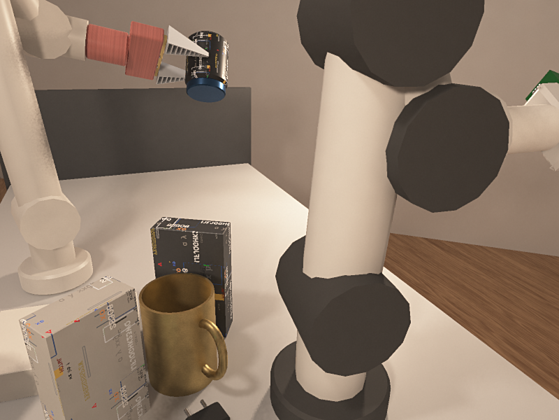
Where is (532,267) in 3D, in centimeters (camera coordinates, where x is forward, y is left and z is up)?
(248.1, -156.7, -35.8)

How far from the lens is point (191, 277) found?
48.8 cm

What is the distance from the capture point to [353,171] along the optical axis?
0.324 m

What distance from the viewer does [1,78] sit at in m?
0.521

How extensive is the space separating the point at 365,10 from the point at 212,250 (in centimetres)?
33.3

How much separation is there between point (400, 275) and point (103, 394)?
2.174 metres

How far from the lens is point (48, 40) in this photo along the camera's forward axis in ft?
1.956

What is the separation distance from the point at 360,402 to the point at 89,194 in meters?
0.901

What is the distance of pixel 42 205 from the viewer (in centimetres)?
58.5

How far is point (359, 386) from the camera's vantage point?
42.2cm

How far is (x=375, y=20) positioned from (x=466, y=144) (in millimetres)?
123

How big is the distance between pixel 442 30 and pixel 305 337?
26.7 centimetres

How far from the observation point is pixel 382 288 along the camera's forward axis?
13.78 inches

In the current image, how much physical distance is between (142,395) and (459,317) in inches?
75.54

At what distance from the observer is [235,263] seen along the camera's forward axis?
73.9 centimetres

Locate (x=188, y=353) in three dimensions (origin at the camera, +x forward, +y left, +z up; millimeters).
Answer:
(437, 100, -156)

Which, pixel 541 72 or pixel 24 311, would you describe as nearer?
pixel 24 311

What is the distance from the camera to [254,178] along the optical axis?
1220 mm

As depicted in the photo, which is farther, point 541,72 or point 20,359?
point 541,72

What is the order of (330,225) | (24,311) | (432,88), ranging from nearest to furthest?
(432,88)
(330,225)
(24,311)

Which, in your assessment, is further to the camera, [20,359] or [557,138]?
[20,359]

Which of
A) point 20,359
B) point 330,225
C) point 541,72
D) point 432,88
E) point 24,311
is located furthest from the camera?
point 541,72

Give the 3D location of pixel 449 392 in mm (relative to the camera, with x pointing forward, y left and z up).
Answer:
(473, -201, -215)
